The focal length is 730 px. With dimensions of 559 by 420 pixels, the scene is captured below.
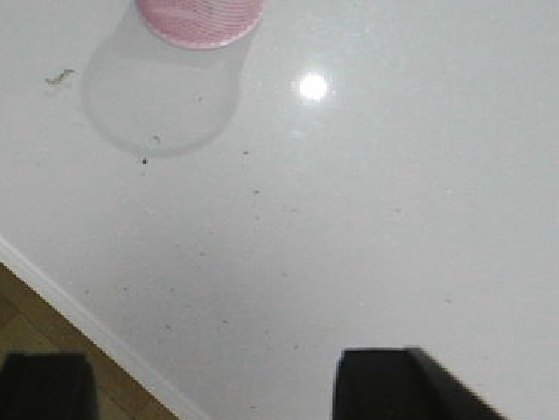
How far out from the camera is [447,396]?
3.84 inches

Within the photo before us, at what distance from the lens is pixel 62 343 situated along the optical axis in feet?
3.628

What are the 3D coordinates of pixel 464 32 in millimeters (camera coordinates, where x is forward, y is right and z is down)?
(467, 112, -109)

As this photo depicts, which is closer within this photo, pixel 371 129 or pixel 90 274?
pixel 90 274

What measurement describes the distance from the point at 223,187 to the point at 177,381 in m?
0.110

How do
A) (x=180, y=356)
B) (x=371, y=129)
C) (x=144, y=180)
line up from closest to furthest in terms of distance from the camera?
1. (x=180, y=356)
2. (x=144, y=180)
3. (x=371, y=129)

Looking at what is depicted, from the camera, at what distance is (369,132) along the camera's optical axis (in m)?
0.434

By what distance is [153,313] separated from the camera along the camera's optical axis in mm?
380

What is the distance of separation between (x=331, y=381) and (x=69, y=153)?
189 millimetres

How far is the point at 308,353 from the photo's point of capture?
0.383 meters

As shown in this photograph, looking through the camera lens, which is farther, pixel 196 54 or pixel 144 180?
pixel 196 54

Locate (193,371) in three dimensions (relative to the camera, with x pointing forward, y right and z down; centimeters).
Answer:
(37.2, -4.4, 8.2)

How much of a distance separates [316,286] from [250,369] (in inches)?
2.25

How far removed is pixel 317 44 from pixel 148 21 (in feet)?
0.339

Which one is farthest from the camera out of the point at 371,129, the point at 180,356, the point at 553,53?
the point at 553,53

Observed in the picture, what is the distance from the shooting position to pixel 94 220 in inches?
15.53

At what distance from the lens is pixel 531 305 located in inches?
16.03

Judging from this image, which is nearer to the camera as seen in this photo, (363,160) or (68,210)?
(68,210)

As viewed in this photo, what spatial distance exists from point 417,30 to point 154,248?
212 millimetres

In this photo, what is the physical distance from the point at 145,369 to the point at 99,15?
0.217 m

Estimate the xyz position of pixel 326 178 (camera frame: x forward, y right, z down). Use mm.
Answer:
(420, 26, -18)

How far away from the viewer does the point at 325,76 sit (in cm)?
44.5

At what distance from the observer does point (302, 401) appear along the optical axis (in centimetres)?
37.4
